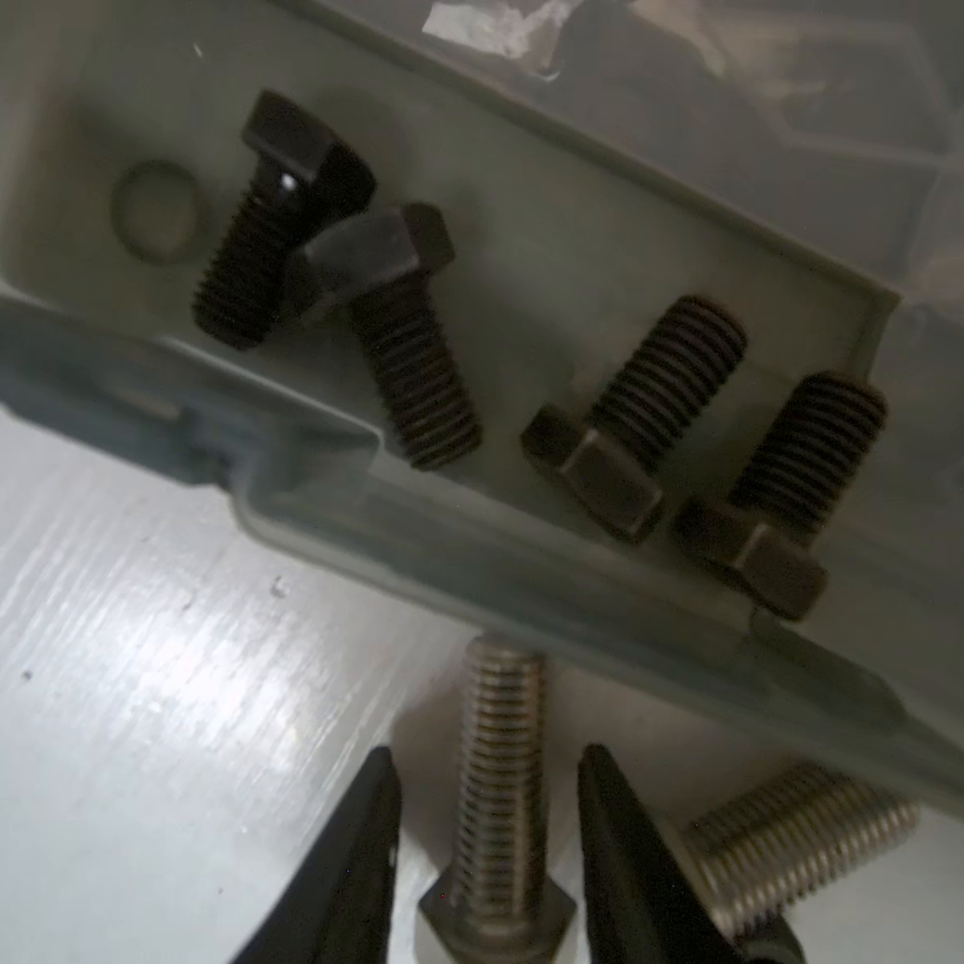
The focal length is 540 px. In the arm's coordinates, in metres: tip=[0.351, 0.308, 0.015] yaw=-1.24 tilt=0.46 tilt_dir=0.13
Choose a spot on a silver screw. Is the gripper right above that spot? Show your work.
Silver screw: pixel (504, 794)
Going straight down, the gripper lands at: (484, 785)
Error right in the picture ≈ 0.003 m
Error up in the picture ≈ 0.002 m
Picture right, in the arm's axes = (cos(yaw), sin(yaw)) = (cos(-1.24), sin(-1.24)) = (0.325, -0.946)
Picture up, in the arm's axes = (-sin(yaw), cos(yaw)) = (0.946, 0.325)
Move = error right · picture right + error up · picture up = 0.003 · (0.325, -0.946) + 0.002 · (0.946, 0.325) = (0.003, -0.002) m
New position = tip + move = (0.351, 0.308) + (0.003, -0.002) = (0.354, 0.306) m
Distance to move = √(0.003² + (-0.002)²) = 0.004 m
Lined up (within 0.02 m)? 0.004 < 0.02, so yes
